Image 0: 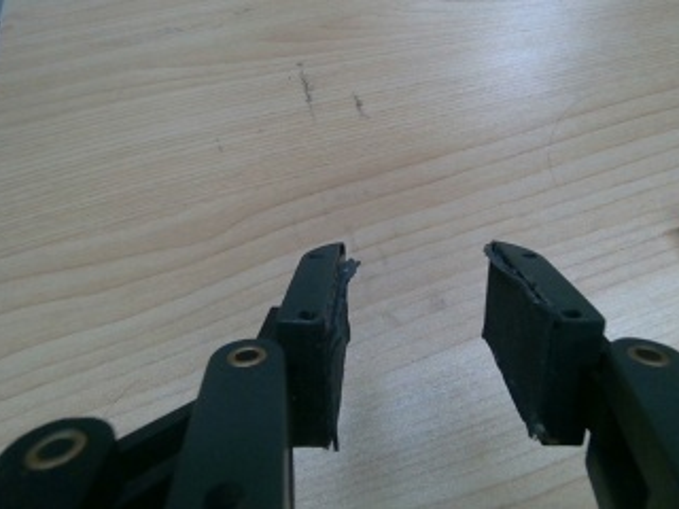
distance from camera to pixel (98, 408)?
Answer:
14.9 centimeters
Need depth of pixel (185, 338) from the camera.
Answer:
15.8 centimeters
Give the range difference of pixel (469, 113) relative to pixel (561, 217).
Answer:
3.1 centimeters
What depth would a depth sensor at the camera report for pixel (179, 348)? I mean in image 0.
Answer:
15.6 centimeters
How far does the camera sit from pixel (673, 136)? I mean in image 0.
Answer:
17.8 centimeters
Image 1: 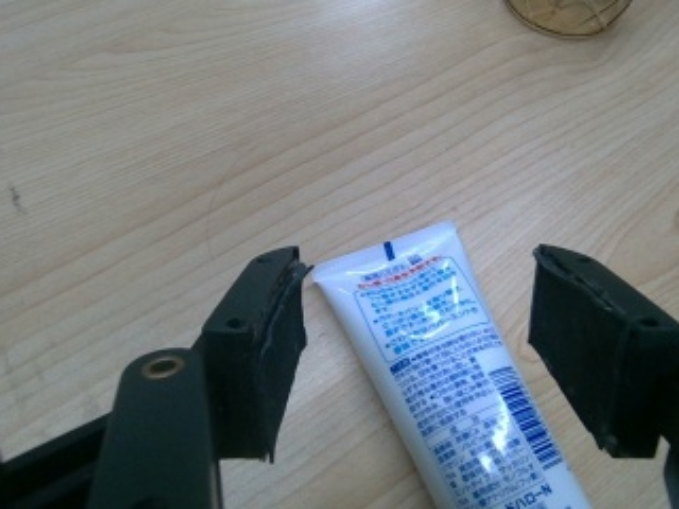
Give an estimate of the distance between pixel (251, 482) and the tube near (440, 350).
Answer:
7.9 centimeters
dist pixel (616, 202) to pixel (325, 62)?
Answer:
15.7 centimeters
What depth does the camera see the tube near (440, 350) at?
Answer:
15.0 centimeters
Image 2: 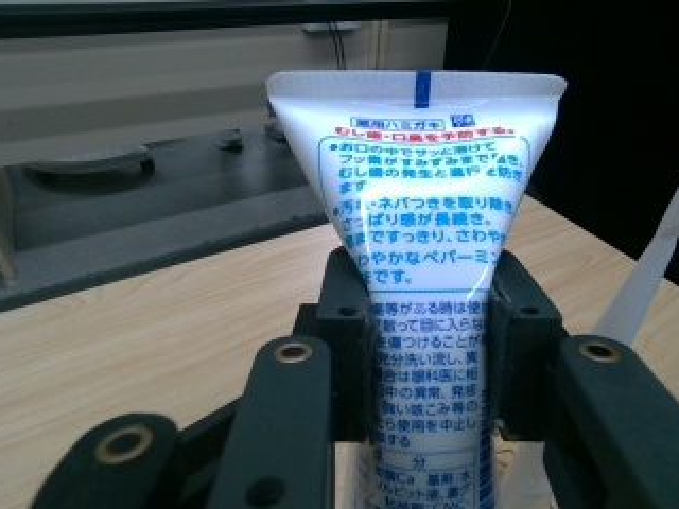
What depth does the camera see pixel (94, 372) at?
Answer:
34.3 centimeters
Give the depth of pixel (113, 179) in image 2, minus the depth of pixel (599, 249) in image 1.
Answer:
149.2 centimeters
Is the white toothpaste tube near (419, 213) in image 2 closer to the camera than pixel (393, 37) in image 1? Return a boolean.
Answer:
true
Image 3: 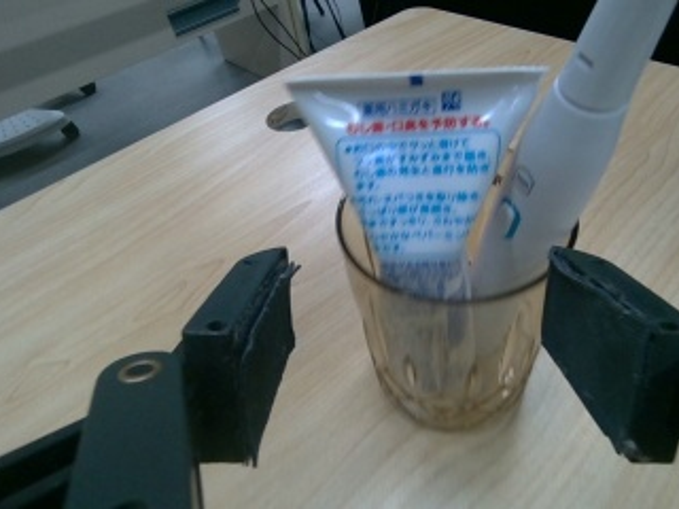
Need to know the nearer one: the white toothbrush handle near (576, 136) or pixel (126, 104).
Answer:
the white toothbrush handle near (576, 136)
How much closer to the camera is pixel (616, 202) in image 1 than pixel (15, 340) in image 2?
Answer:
16.4 centimeters
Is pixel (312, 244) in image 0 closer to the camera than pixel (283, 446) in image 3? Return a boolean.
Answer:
true
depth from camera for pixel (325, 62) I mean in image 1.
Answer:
23.8 centimeters
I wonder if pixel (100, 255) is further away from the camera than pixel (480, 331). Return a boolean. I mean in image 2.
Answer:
true
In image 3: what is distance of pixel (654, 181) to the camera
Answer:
28.0 centimeters
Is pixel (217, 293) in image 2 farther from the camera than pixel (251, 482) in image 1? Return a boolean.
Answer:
true
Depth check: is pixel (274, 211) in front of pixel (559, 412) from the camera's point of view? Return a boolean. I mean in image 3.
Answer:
false
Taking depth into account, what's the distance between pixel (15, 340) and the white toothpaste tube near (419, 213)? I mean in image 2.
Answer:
38.8 centimeters
